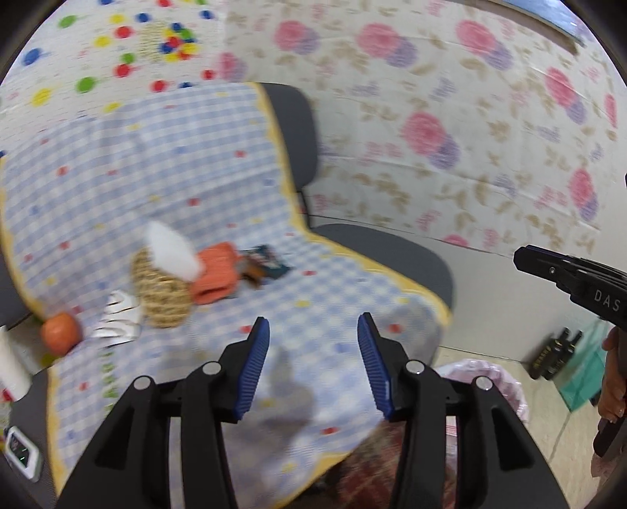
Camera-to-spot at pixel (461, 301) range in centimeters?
Measured from the camera, the spot at pixel (461, 301) is 65.3 cm away.
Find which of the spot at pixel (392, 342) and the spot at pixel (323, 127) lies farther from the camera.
Looking at the spot at pixel (392, 342) and the spot at pixel (323, 127), the one further back is the spot at pixel (323, 127).
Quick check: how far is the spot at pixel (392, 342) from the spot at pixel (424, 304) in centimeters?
Measured in 3D, the distance from the spot at pixel (392, 342) to the spot at pixel (424, 304) is 24.9 cm.
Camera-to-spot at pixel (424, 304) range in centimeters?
From where the picture was taken, the spot at pixel (424, 304) is about 30.8 cm away.
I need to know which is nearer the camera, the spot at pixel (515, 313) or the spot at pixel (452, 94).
Of the spot at pixel (515, 313) and the spot at pixel (452, 94), the one in front from the camera's view is the spot at pixel (452, 94).
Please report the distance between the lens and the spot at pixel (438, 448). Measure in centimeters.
From the lens, the spot at pixel (438, 448) is about 4.0 cm away.
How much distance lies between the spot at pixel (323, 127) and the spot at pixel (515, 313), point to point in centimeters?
The straight-line distance between the spot at pixel (323, 127) and the spot at pixel (515, 313) is 82.7 cm.
